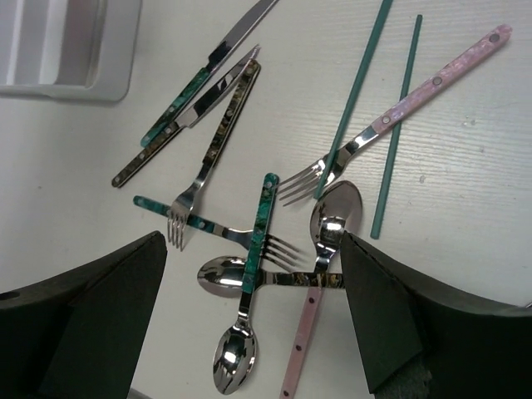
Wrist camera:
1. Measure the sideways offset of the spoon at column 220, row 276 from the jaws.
left by 3.8 cm
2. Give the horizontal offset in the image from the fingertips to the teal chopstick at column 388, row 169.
right by 10.8 cm
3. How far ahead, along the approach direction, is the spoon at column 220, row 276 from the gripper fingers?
6.1 cm
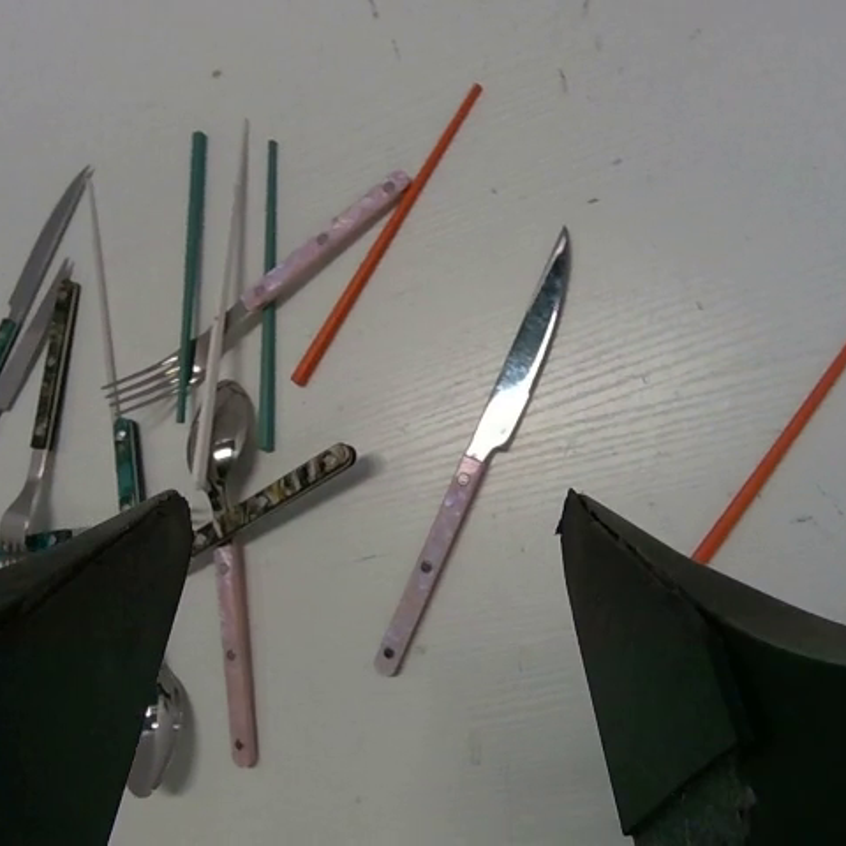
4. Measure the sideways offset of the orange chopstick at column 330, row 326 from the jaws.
left by 3.5 cm
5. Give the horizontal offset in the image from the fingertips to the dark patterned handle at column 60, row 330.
left by 22.3 cm
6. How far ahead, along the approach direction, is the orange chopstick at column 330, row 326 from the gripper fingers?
20.2 cm
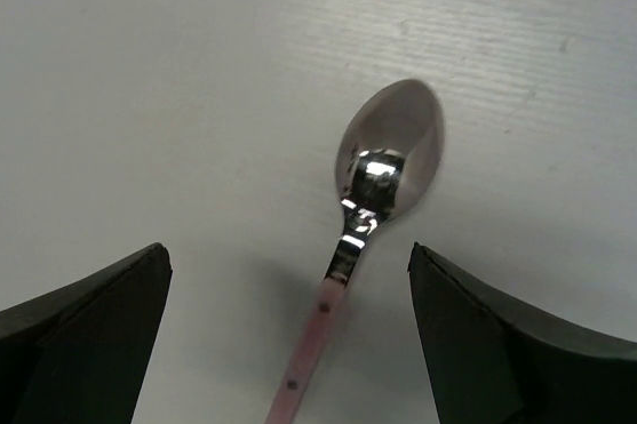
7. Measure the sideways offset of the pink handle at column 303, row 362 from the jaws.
right by 0.4 cm
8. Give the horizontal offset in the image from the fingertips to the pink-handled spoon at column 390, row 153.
right by 4.1 cm
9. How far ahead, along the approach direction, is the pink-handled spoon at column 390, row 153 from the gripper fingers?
5.7 cm
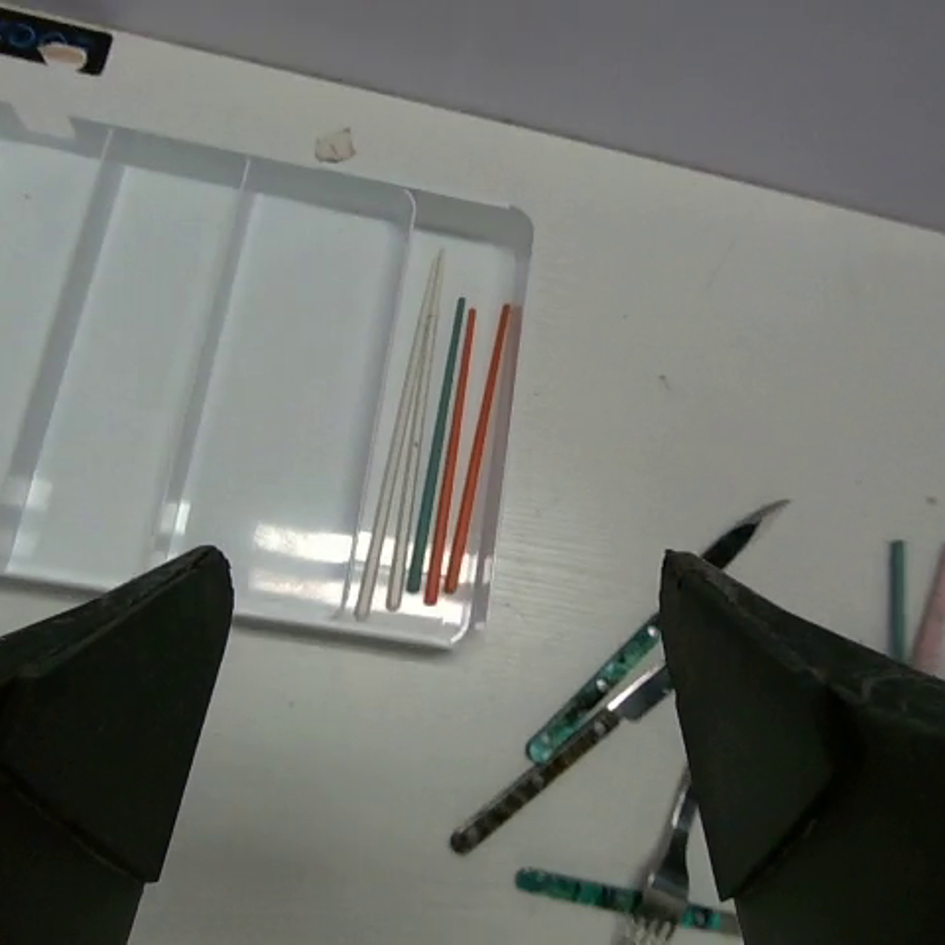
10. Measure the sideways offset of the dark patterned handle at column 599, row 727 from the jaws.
right by 7.9 cm
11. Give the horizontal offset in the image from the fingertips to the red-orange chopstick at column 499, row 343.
right by 2.2 cm
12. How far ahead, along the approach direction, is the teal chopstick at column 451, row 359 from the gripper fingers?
28.2 cm
